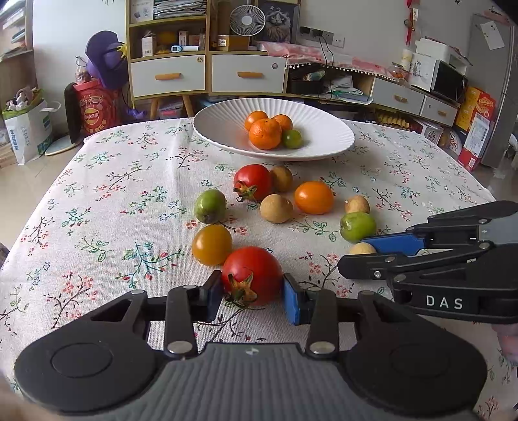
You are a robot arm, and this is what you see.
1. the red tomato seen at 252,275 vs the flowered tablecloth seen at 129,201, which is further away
flowered tablecloth
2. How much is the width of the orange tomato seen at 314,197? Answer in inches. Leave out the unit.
1.5
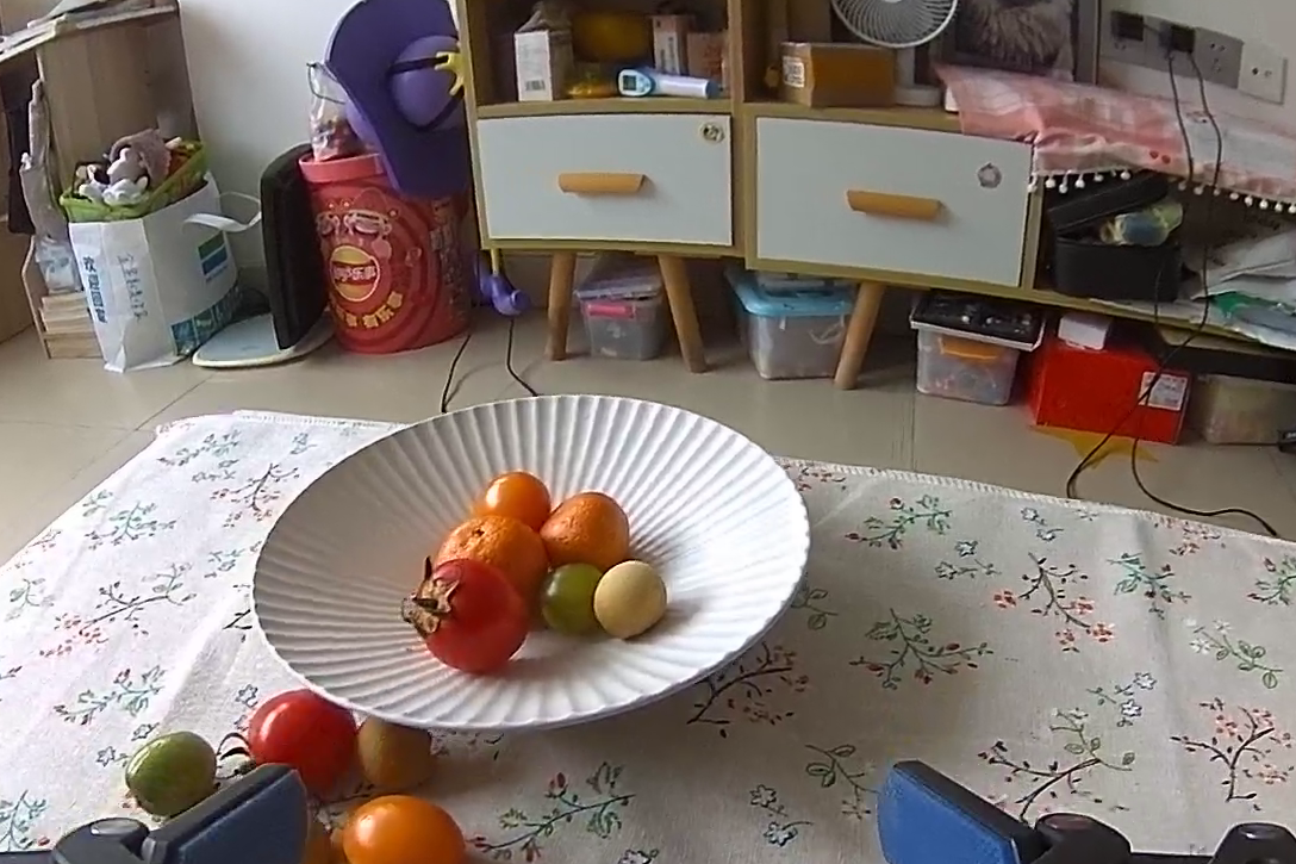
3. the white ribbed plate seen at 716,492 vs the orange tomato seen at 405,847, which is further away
white ribbed plate
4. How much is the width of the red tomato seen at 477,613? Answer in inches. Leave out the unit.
1.5
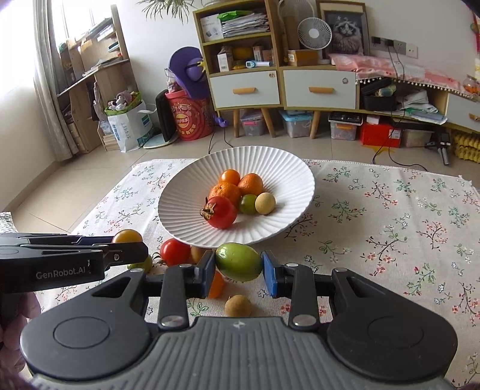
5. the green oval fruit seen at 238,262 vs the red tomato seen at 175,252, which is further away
red tomato
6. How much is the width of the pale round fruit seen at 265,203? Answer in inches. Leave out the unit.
1.0
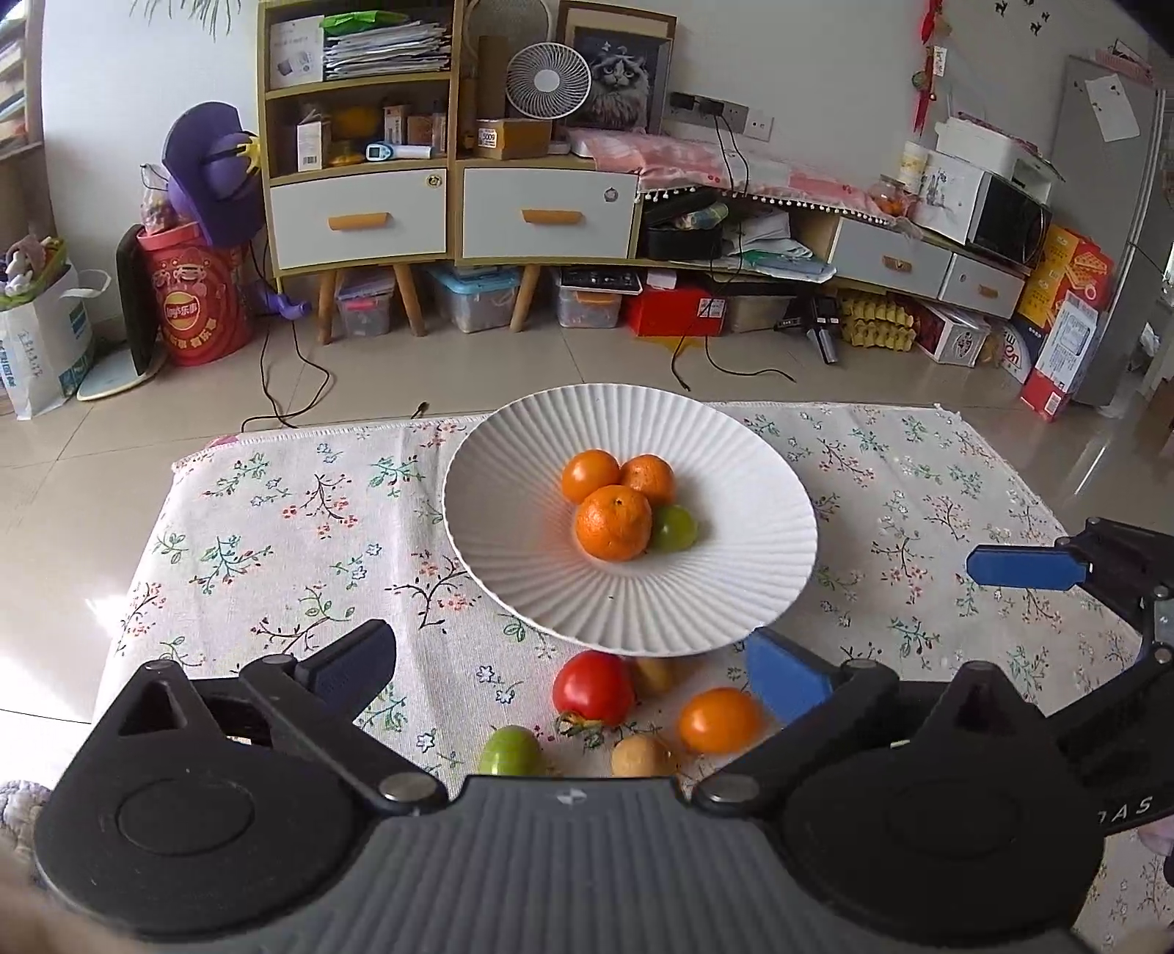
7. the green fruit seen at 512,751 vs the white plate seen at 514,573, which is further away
white plate
